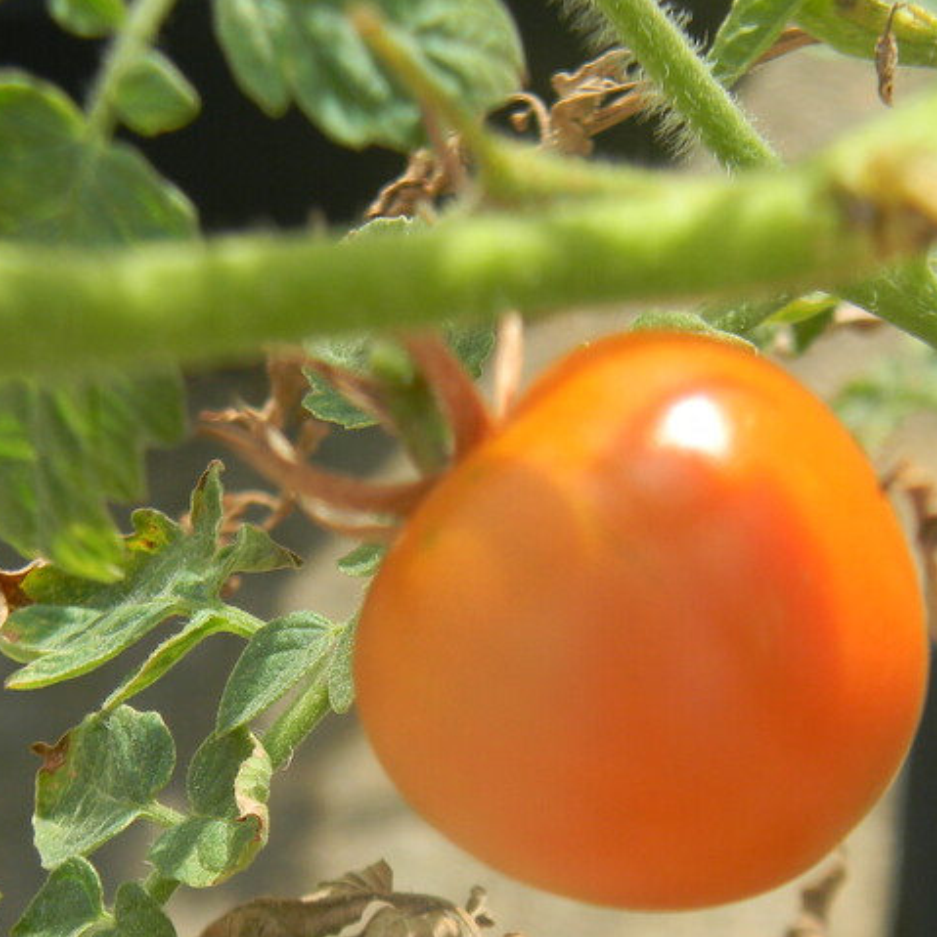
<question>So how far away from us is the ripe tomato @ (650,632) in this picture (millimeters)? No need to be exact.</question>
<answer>Approx. 151 millimetres</answer>
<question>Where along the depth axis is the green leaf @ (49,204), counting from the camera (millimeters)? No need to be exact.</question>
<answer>Approx. 156 millimetres</answer>
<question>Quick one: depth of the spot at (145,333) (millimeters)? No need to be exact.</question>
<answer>Approx. 129 millimetres</answer>
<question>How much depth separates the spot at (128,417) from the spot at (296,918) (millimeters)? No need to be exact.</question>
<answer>Approx. 34 millimetres</answer>
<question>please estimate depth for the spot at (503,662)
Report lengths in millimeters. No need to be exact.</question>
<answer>Approx. 152 millimetres</answer>
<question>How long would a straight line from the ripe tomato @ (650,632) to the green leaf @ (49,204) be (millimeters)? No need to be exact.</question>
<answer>Approx. 44 millimetres</answer>
